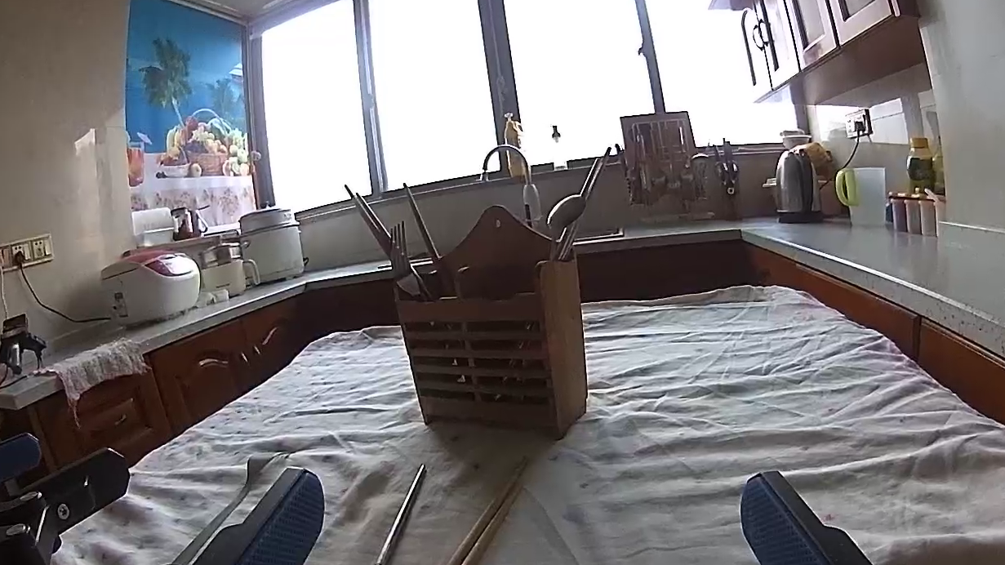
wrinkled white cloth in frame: Yes
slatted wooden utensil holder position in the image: (x=499, y=353)
